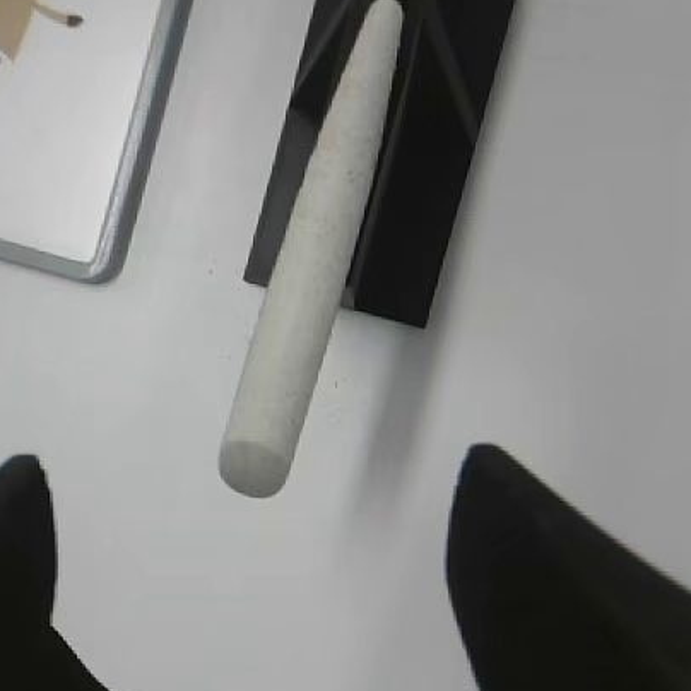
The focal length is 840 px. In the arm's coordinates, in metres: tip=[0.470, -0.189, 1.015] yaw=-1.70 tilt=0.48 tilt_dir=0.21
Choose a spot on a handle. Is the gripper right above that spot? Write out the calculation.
Handle: pixel (289, 341)
Spot straight below the gripper: (339, 415)
Offset right in the picture ≈ -0.005 m
Offset up in the picture ≈ 0.029 m
Picture right, in the arm's axes = (cos(yaw), sin(yaw)) = (cos(-1.70), sin(-1.70)) = (-0.129, -0.992)
Picture up, in the arm's axes = (-sin(yaw), cos(yaw)) = (0.992, -0.129)
Move = offset right * picture right + offset up * picture up = -0.005 * (-0.129, -0.992) + 0.029 * (0.992, -0.129) = (0.029, 0.001) m
Target = tip + move = (0.470, -0.189) + (0.029, 0.001) = (0.499, -0.188) m
Length of the move = sqrt(0.029^2 + 0.001^2) = 0.029 m
Lined up (within 0.02 m)? 0.029 >= 0.02, so no
